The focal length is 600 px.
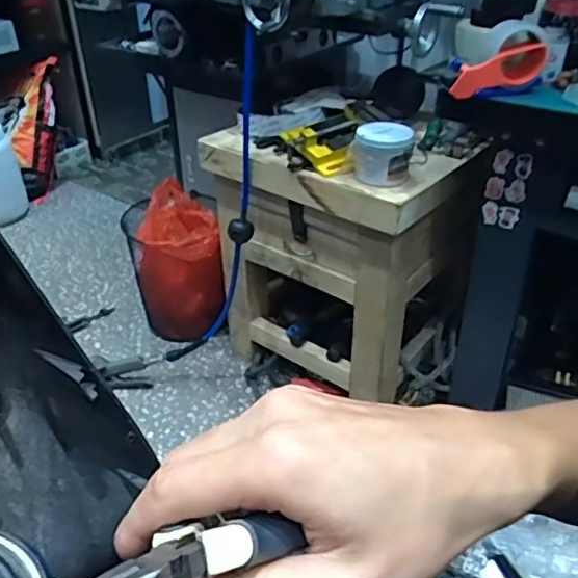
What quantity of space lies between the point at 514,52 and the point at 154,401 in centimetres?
105.7

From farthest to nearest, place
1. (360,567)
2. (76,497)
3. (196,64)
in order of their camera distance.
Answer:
1. (196,64)
2. (76,497)
3. (360,567)

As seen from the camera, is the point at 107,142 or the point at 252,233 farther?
the point at 107,142

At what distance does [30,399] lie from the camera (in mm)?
319

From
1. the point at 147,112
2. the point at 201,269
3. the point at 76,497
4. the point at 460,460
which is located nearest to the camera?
the point at 460,460

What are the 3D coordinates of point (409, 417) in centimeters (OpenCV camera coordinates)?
(4.9, 5.2, 24.5)

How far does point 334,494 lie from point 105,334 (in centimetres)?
152.1

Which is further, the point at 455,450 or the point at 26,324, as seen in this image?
the point at 26,324

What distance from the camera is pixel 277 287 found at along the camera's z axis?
1546 mm

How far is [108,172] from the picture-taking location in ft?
7.58

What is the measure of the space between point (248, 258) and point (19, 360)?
1.05 m

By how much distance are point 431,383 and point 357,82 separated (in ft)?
2.97

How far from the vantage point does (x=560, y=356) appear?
151.6 cm

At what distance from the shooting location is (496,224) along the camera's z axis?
1139 mm

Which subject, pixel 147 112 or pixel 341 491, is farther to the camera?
pixel 147 112

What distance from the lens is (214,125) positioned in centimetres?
152.4

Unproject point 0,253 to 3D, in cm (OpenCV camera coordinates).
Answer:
(-13.1, -1.6, 27.3)

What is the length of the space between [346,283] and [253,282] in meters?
0.35

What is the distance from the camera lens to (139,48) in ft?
4.44

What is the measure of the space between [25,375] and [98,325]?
1407 mm

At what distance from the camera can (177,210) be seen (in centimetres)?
153.7

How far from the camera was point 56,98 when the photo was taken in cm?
203.5

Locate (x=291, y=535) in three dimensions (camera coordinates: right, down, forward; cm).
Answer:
(0.1, 8.9, 21.7)
